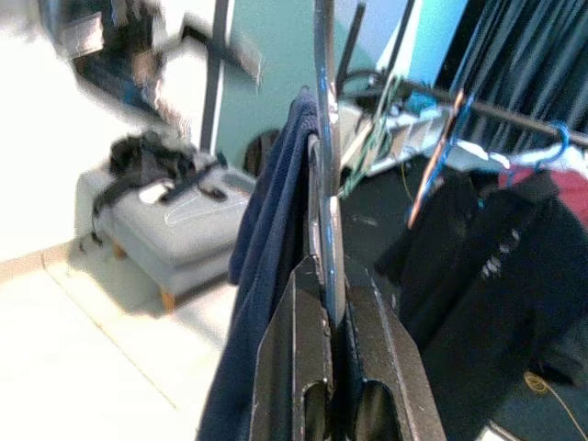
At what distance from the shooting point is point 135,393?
983 mm

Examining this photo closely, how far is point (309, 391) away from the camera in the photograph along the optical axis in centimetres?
6.2

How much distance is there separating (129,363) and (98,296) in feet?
0.86

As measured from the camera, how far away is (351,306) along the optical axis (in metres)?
0.08

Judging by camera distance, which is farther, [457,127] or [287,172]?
[457,127]

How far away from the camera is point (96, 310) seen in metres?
1.14

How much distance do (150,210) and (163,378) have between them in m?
0.46

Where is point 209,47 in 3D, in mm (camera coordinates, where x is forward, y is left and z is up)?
(247, 54, 111)

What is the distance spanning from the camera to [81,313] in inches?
44.18

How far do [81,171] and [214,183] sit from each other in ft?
1.24

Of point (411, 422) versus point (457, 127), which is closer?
point (411, 422)

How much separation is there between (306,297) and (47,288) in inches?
53.13

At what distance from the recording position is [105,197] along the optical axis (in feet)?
3.30

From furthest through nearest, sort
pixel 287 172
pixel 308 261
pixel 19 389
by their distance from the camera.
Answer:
pixel 19 389 → pixel 287 172 → pixel 308 261

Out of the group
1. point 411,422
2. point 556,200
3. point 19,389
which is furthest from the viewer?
point 19,389

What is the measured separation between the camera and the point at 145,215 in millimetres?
973

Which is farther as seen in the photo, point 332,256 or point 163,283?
point 163,283

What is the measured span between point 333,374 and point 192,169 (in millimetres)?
1106

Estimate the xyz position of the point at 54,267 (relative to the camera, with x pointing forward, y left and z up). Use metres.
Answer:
(1.232, 0.773, -0.166)

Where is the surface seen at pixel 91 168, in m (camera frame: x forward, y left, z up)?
(1.108, 0.588, 0.141)

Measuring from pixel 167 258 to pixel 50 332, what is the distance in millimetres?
431

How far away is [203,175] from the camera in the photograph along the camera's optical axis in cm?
113.8

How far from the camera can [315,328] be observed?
2.77 inches
